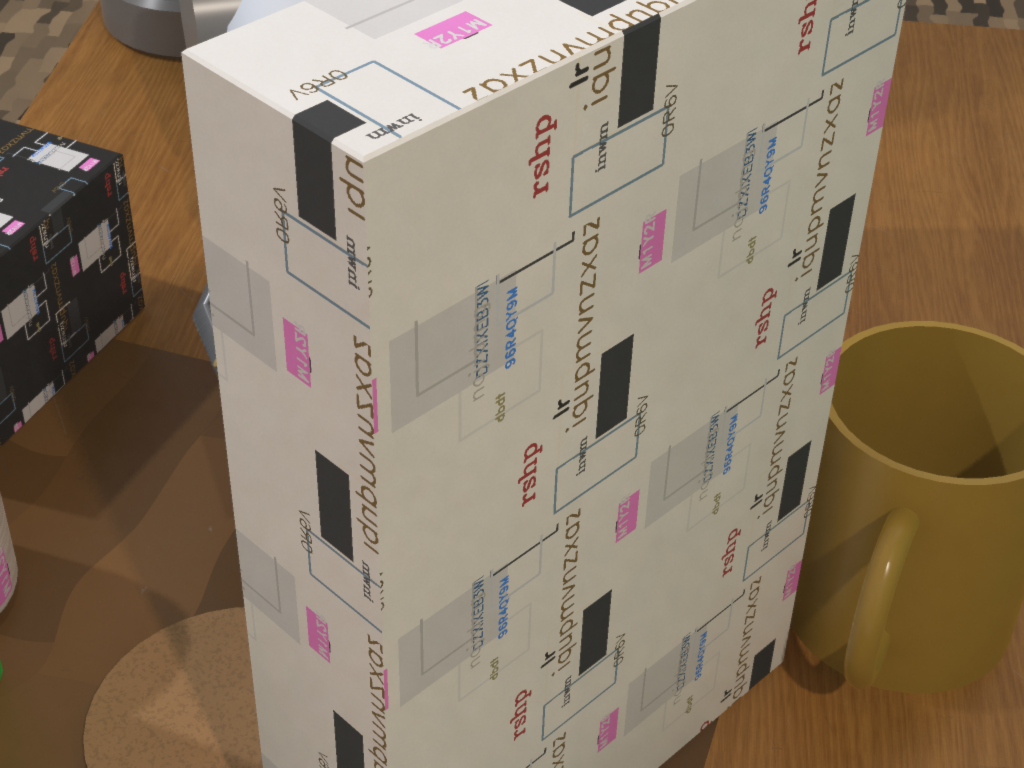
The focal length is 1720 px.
**Question:** Which one is more in the foreground, the spot at pixel 817,522 or the spot at pixel 752,442?
**Answer:** The spot at pixel 752,442

**Question:** Between the spot at pixel 426,55 and the mug at 916,516, what's the distance?
**Answer:** Roughly 26.8 centimeters

**Question:** Depth of the mug at 916,516 from the viewer?
**Answer:** Roughly 54.9 centimeters

**Question:** please estimate depth for the spot at pixel 487,143
**Answer:** Roughly 34.8 centimeters

**Question:** farther from camera: the spot at pixel 426,55 or the spot at pixel 750,449?
**Answer:** The spot at pixel 750,449

**Question:** What's the distance from my viewpoint to the spot at pixel 774,211?
**Answer:** Roughly 44.8 centimeters

**Question:** What's the depth of the spot at pixel 611,732 in this frame?
**Answer:** Roughly 53.3 centimeters

**Question:** Determine the distance from the spot at pixel 774,211 to the spot at pixel 817,522.
**Answer:** Roughly 17.0 centimeters

